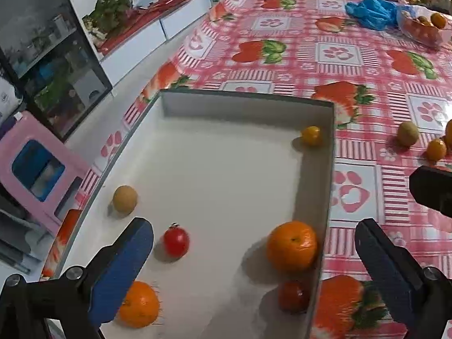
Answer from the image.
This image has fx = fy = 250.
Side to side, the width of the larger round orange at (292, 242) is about 3.5 centimeters.
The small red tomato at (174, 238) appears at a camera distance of 18.4 centimeters.
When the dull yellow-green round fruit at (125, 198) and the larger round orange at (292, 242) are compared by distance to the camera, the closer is the larger round orange.
